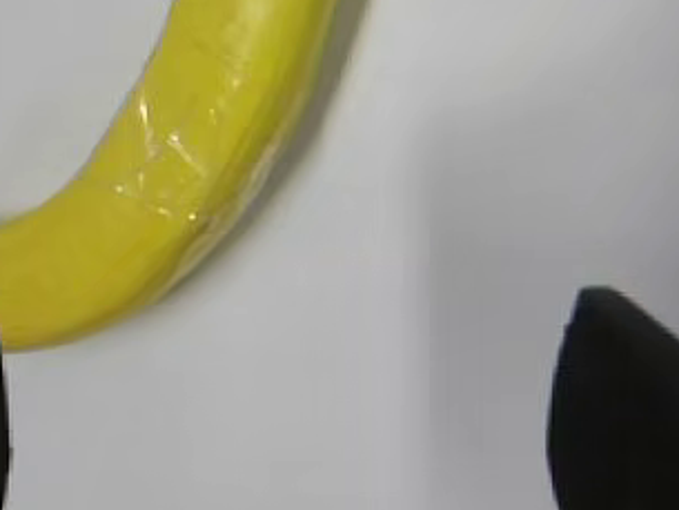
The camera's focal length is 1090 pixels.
what is distance of the banana at (221, 63) to the camera
1) 27.7 inches
2) 15.8 inches
3) 9.0 inches
4) 5.1 inches
3) 9.0 inches
what is distance of the surface at (401, 373) to the camera
1) 5.1 inches
2) 2.4 inches
3) 1.1 inches
4) 10.7 inches
4) 10.7 inches
what is distance of the surface at (130, 250) to the camera
1) 2.9 inches
2) 17.8 inches
3) 5.3 inches
4) 9.7 inches
4) 9.7 inches
what is distance of the surface at (245, 283) to the camera
1) 5.4 inches
2) 1.3 inches
3) 2.7 inches
4) 10.9 inches
4) 10.9 inches
what is distance of the surface at (16, 114) to the camera
1) 7.4 inches
2) 11.1 inches
2) 11.1 inches
what is distance of the surface at (105, 453) to the camera
1) 11.8 inches
2) 8.2 inches
3) 17.2 inches
1) 11.8 inches
